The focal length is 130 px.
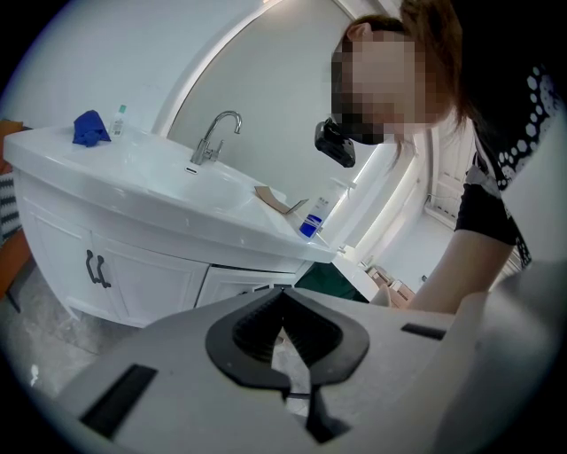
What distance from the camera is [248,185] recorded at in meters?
0.642

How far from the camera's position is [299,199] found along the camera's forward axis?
116.8 centimetres

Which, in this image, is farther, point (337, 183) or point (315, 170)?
point (315, 170)

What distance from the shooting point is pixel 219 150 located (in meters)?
0.531

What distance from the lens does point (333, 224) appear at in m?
1.423

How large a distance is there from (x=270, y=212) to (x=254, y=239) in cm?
27.9

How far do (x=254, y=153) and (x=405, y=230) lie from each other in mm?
3721

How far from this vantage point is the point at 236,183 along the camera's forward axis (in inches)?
23.31

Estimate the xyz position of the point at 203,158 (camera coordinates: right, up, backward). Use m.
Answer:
(-0.337, 0.291, -0.500)

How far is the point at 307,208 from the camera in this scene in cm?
126.6

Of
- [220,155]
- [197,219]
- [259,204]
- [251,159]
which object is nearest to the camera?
[197,219]

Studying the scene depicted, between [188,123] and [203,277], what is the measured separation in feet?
2.583

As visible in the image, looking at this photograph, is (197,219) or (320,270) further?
(320,270)

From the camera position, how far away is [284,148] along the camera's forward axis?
85.5cm

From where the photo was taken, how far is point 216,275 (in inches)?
12.68

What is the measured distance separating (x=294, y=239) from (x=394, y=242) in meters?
3.467

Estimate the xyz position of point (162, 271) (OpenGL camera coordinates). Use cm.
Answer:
(-29.4, -11.7, -25.9)
